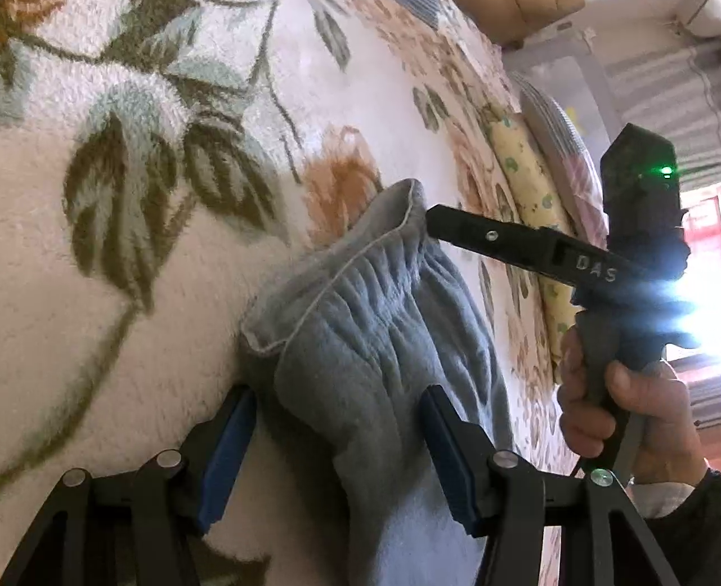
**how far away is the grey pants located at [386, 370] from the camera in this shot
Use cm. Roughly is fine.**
12 centimeters

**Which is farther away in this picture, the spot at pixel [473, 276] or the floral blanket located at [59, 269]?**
the spot at pixel [473, 276]

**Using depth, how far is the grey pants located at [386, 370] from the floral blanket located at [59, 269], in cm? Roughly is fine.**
11 centimeters

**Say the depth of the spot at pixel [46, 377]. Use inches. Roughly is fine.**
2 inches

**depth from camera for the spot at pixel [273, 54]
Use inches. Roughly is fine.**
6 inches

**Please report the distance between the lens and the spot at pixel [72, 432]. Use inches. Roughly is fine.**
2 inches

